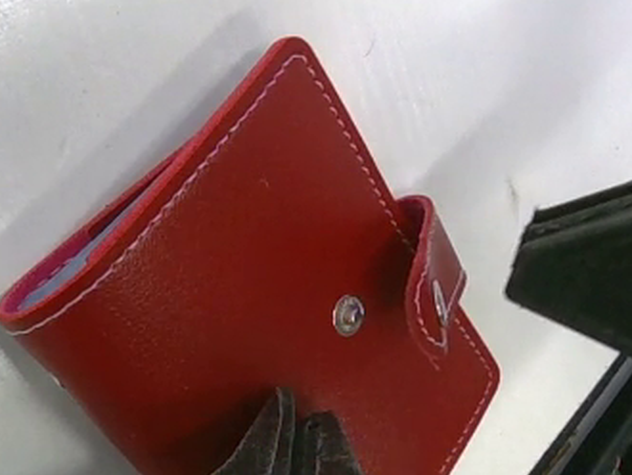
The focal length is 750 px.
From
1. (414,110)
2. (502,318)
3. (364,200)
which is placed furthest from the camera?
(502,318)

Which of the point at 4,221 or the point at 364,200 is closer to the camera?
the point at 4,221

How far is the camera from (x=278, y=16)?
0.157m

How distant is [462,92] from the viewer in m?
0.199

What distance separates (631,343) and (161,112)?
0.306ft

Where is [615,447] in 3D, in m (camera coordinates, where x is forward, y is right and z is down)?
(0.274, 0.114, 0.080)

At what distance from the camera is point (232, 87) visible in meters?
0.150

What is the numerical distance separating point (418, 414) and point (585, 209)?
6.4cm

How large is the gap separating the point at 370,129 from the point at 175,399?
8.0cm

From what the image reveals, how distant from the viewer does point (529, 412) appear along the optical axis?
0.231 m

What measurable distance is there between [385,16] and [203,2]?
0.049 m

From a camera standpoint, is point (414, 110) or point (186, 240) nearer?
point (186, 240)

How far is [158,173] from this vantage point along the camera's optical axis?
0.135 metres

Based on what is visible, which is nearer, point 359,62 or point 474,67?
point 359,62

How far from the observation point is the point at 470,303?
20.7cm

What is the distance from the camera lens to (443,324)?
0.147m

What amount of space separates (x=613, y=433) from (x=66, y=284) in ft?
0.752

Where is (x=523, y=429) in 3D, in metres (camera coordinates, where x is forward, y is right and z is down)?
(0.230, 0.066, 0.061)

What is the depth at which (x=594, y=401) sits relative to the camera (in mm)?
265

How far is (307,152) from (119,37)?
0.125 ft

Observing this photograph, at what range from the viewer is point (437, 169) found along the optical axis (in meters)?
0.193

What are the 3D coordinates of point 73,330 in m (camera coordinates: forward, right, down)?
(0.116, -0.037, 0.014)

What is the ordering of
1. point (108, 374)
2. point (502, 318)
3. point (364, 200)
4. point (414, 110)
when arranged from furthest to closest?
point (502, 318)
point (414, 110)
point (364, 200)
point (108, 374)
